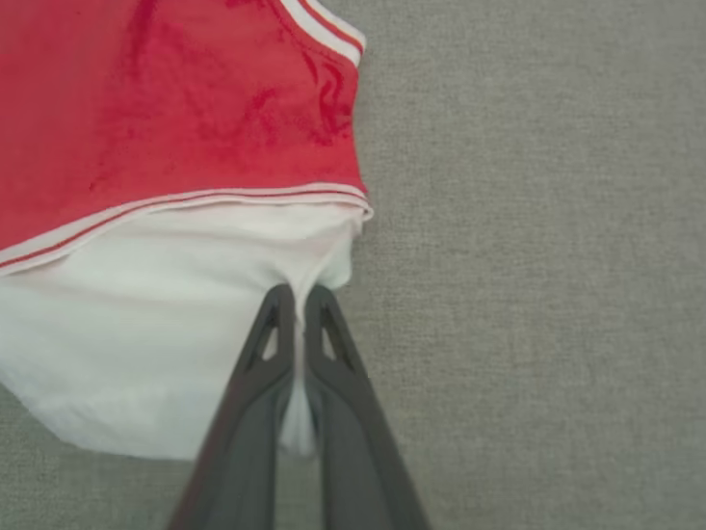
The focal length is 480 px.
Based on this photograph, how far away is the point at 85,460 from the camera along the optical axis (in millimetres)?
159

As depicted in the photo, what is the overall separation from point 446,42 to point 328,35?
55 mm

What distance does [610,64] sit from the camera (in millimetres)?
227

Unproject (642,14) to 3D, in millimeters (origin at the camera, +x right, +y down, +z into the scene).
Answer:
(141, -122, 241)

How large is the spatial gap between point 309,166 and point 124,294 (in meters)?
0.087

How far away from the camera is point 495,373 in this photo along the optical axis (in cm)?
18.2

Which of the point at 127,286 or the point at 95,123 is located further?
the point at 95,123

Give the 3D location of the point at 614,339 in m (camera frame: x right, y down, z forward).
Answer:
(0.101, 0.029, 0.191)

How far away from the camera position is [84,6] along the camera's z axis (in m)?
0.199

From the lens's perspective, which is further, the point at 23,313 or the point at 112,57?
the point at 112,57

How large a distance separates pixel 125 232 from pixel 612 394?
0.191m

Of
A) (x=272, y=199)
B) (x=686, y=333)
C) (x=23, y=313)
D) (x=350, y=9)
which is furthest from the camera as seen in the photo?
(x=350, y=9)

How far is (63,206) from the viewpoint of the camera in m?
0.173

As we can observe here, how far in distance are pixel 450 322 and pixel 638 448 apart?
0.275 ft

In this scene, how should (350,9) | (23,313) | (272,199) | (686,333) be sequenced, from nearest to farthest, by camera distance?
(23,313)
(272,199)
(686,333)
(350,9)

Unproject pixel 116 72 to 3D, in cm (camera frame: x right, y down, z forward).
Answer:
(-10.1, -8.3, 19.1)

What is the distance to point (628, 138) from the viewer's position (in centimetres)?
21.6

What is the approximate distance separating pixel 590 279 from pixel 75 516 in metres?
0.215

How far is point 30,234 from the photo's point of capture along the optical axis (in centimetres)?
16.2

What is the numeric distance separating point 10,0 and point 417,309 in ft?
0.762

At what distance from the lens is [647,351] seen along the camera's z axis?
192mm

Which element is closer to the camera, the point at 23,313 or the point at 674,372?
the point at 23,313

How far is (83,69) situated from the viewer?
0.190m
